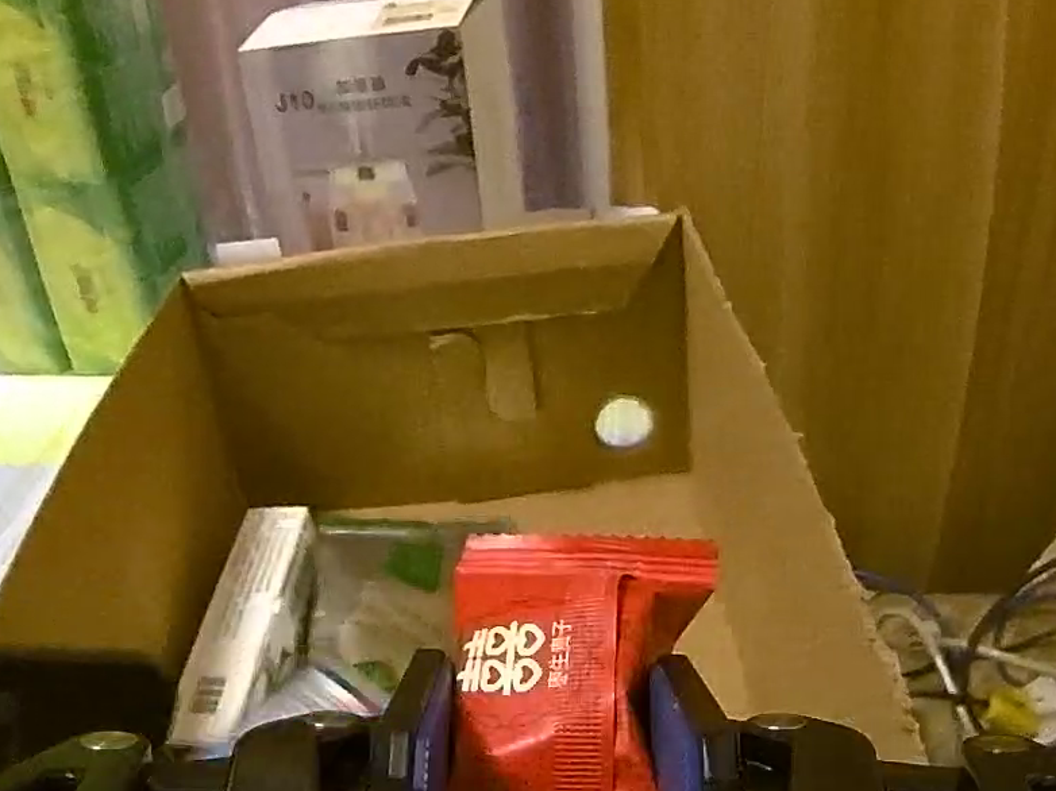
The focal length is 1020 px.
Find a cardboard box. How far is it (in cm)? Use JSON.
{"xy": [384, 101], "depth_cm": 53.2}
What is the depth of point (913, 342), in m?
0.786
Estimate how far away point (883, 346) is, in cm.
78.7
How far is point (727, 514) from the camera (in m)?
0.366
